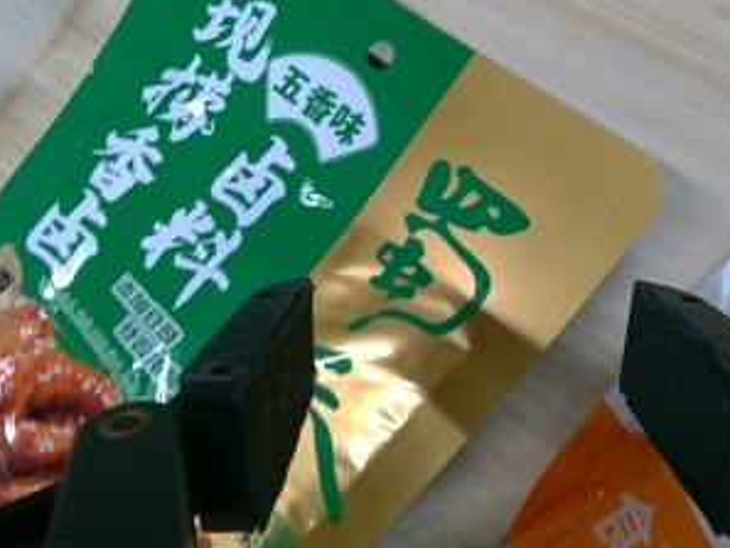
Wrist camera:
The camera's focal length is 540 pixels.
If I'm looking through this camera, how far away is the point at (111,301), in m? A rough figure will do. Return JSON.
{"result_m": 0.16}
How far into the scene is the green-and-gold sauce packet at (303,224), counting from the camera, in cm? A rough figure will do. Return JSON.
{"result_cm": 15}
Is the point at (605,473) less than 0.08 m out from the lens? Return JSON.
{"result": false}
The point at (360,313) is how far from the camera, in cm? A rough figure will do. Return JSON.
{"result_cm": 14}
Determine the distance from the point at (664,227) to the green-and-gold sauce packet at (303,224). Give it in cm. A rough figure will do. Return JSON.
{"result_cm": 10}
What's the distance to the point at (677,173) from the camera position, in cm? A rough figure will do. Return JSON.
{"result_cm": 13}
